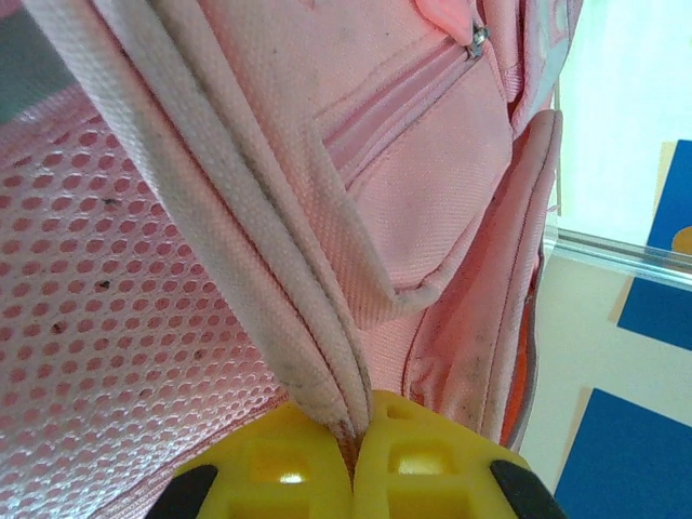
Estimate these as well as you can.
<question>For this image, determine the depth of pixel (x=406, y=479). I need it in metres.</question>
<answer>0.059</answer>
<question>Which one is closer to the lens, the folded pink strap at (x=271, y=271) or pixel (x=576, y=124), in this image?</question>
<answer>folded pink strap at (x=271, y=271)</answer>
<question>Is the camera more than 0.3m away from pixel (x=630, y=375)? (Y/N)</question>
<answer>Y.</answer>
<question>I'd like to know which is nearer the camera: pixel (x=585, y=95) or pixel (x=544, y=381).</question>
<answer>pixel (x=585, y=95)</answer>
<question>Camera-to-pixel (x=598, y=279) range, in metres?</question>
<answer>0.753</answer>
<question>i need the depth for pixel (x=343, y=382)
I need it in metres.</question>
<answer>0.074</answer>
